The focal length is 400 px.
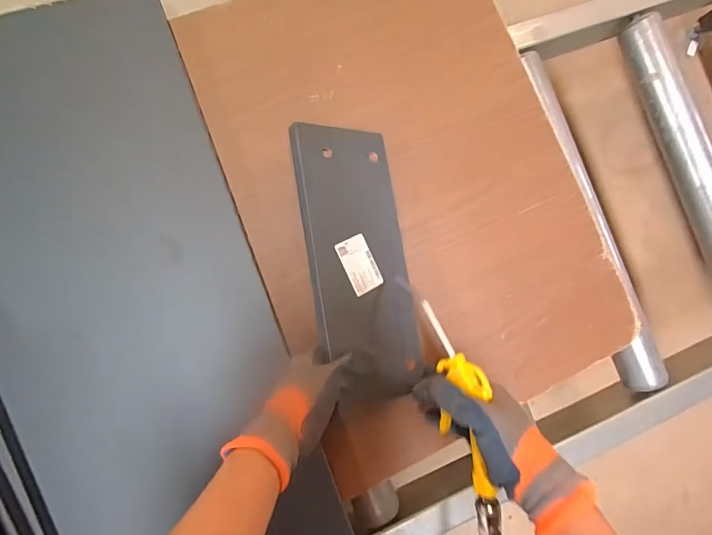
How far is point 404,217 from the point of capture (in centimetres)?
52.7

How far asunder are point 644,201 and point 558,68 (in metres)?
0.349

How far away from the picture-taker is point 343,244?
0.433 m

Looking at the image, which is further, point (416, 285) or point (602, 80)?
point (602, 80)

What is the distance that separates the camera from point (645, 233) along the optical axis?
911mm

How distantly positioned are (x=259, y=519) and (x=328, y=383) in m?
0.115

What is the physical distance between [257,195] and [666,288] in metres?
0.948

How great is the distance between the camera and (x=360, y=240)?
0.448m

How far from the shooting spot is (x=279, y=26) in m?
0.503

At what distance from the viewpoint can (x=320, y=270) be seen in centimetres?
41.5

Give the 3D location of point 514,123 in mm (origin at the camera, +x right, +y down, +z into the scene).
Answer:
(204, -185, 517)

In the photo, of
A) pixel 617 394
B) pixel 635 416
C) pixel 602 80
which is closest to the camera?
pixel 635 416

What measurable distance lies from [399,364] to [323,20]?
43.0 cm

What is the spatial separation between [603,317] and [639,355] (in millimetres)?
94

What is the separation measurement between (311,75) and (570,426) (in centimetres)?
62.6

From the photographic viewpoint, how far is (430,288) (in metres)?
0.525

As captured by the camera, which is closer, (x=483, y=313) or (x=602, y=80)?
(x=483, y=313)

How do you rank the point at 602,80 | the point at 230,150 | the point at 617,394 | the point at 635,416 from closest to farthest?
the point at 230,150 < the point at 635,416 < the point at 617,394 < the point at 602,80

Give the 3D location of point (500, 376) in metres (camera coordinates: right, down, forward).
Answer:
(0.181, 0.137, 0.505)

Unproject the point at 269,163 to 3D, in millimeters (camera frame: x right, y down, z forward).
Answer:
(-107, -129, 498)

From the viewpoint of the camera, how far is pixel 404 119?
51.8 centimetres

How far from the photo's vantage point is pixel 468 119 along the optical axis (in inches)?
20.21

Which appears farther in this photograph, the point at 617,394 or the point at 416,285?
the point at 617,394
